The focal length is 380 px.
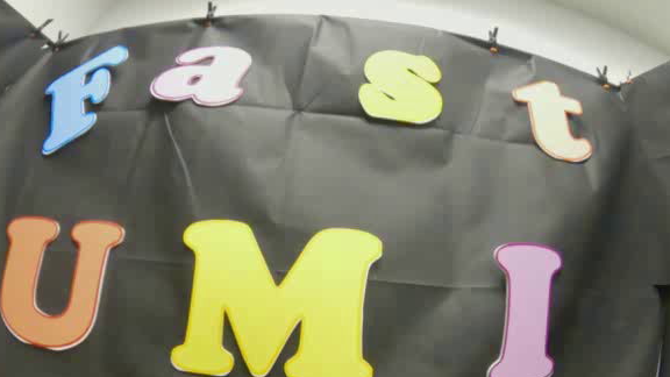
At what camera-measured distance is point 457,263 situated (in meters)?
0.682

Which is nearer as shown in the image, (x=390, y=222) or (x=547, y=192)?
(x=390, y=222)

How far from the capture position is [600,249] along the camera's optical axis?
715mm

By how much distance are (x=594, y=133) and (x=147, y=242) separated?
1.185m

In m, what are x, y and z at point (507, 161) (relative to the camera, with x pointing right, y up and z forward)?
(0.401, 0.094, 0.828)

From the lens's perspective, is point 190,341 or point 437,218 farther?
point 437,218

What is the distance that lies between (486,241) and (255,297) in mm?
468

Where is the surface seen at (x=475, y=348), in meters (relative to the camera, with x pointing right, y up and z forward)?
(0.260, -0.317, 0.589)

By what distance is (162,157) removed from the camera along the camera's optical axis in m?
0.728

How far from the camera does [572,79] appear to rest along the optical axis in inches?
40.47

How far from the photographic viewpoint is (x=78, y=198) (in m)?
0.660

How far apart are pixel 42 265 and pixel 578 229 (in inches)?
45.56

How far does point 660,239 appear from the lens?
2.424 ft

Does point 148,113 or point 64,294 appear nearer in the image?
point 64,294

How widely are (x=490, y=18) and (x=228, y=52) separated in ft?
3.257

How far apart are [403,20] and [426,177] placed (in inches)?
30.25

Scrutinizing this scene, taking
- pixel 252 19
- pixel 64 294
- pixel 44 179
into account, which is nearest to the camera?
pixel 64 294

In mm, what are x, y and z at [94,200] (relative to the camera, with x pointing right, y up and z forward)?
(-488, 6, 663)

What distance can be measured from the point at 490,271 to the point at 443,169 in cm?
26.8

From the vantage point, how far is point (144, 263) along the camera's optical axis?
2.060ft

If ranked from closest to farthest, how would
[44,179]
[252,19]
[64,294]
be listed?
1. [64,294]
2. [44,179]
3. [252,19]

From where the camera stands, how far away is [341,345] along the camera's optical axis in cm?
58.7

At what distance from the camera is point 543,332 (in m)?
0.610
